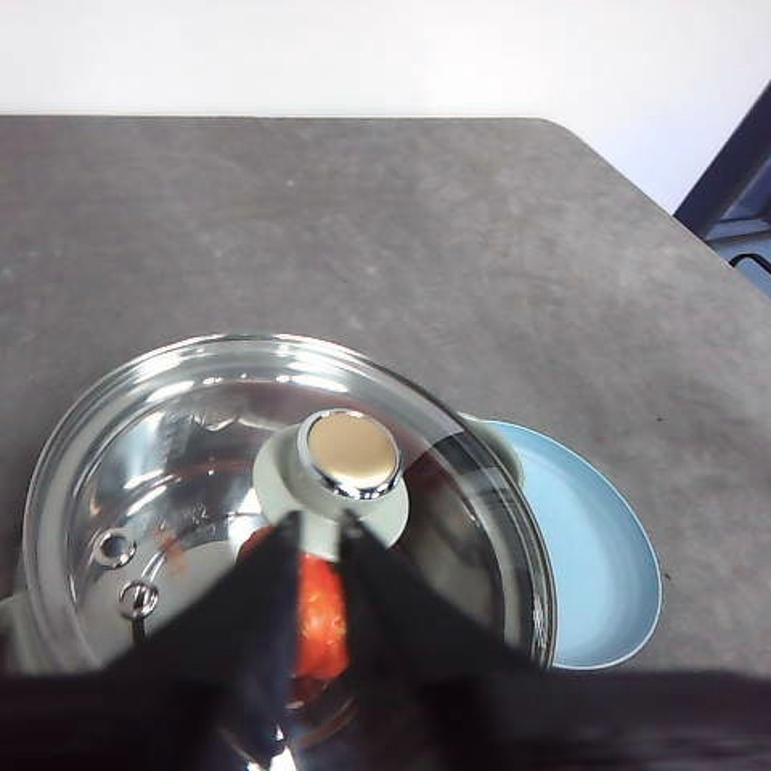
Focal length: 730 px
(1) find the forward offset of the lid at 209,432 from the fingertips along the approach axis
No need to be exact.
Solution: 24 centimeters
(2) In this picture, the lid at 209,432 is left of the gripper or right?
Solution: Left
